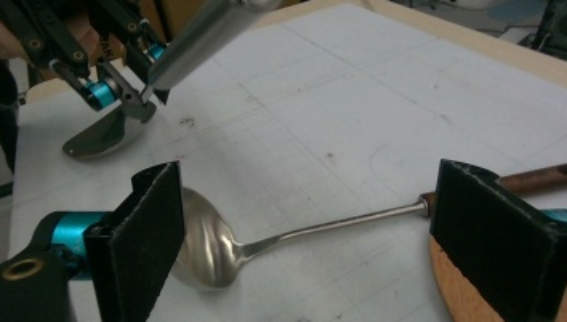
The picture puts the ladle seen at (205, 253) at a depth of 21.4 centimetres.
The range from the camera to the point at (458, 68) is 39.6 centimetres.
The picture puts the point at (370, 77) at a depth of 39.7 centimetres.
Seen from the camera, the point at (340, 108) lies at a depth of 35.7 centimetres.
